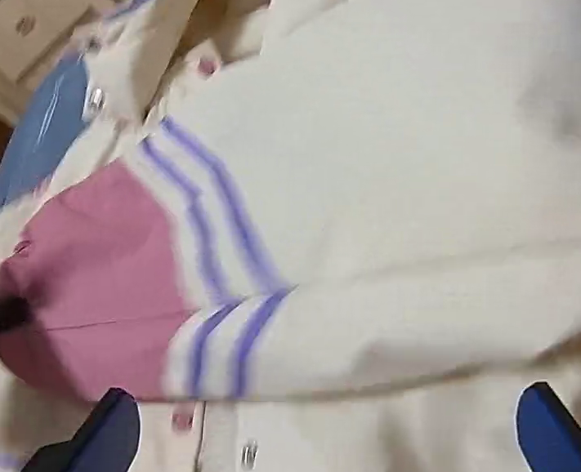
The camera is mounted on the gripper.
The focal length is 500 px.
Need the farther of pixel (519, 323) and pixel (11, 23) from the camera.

Pixel (11, 23)

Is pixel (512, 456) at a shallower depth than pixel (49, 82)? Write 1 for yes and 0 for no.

1

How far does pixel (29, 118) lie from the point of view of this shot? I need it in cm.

~77.6 cm

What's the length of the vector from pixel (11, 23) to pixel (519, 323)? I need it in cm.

~133.4 cm

